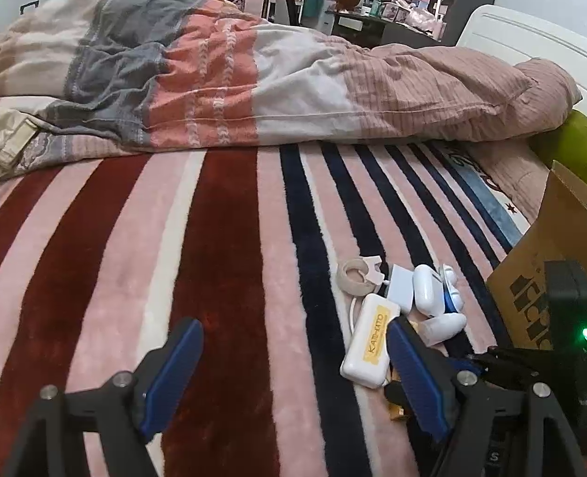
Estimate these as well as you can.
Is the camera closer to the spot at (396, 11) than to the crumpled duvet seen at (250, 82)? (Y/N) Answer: N
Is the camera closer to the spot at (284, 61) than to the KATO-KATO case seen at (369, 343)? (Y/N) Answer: N
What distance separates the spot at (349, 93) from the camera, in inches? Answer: Estimated at 16.3 inches.
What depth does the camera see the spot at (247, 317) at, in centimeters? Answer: Approximately 21.5 centimeters.
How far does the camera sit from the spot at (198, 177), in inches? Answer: 13.0 inches.
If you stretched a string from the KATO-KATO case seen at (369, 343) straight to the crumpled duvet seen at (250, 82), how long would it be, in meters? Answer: My estimate is 0.374 meters.
